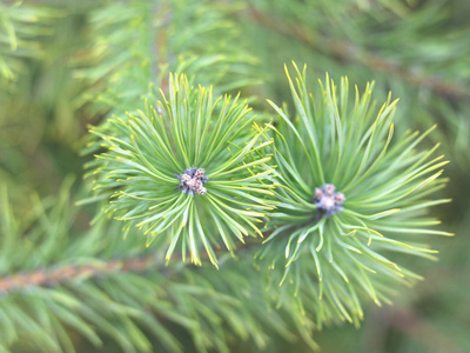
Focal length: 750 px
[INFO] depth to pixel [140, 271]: 0.308 m
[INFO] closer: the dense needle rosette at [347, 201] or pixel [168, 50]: the dense needle rosette at [347, 201]
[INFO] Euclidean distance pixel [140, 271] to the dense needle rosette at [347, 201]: 0.101 m
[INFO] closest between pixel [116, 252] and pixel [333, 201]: pixel [333, 201]
